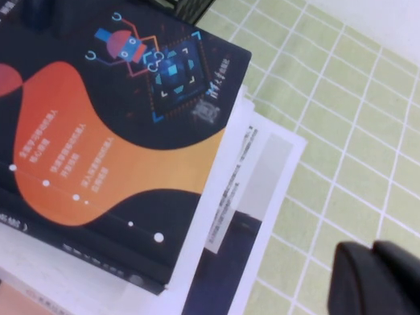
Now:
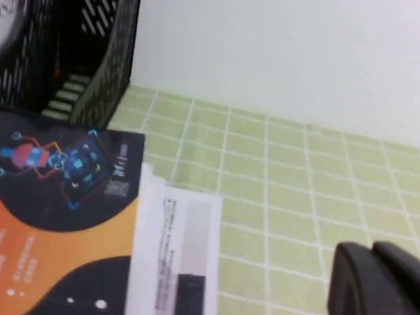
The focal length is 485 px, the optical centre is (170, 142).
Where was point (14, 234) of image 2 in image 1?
[92, 134]
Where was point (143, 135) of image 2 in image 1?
[249, 52]
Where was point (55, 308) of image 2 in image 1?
[115, 228]
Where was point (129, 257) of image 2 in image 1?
[198, 195]
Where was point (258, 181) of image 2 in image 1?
[345, 122]
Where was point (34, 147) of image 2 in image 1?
[131, 37]
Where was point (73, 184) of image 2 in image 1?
[162, 93]
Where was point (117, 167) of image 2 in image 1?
[211, 86]
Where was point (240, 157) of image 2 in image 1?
[336, 89]
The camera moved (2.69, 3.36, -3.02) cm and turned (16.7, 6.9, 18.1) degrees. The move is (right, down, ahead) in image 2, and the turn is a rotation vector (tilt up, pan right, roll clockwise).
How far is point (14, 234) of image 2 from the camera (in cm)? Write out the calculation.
Same point in image 1: (92, 134)
Lens distortion: small
With the camera's turn undone = (92, 134) rotated by (-16.7, -6.9, -18.1) degrees = (51, 315)
Disparity in y = 315 - 234 = 81 px
Pixels from centre = 315 - 142 = 173 px
Depth = (focal length * move down - pixels from centre * move ahead) / disparity = (485 * 3.36 - 173 * (-3.02)) / 81 = (1629.6 - (-522.46)) / 81 = 2152.06 / 81 = 26.6 cm
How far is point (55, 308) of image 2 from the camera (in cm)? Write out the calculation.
Same point in image 1: (115, 228)
Lens distortion: small
With the camera's turn undone = (115, 228) rotated by (-16.7, -6.9, -18.1) degrees = (104, 413)
Disparity in y = 413 - 308 = 105 px
Pixels from centre = 413 - 142 = 271 px
Depth = (focal length * move down - pixels from centre * move ahead) / disparity = (485 * 3.36 - 271 * (-3.02)) / 105 = (1629.6 - (-818.42)) / 105 = 2448.02 / 105 = 23.3 cm
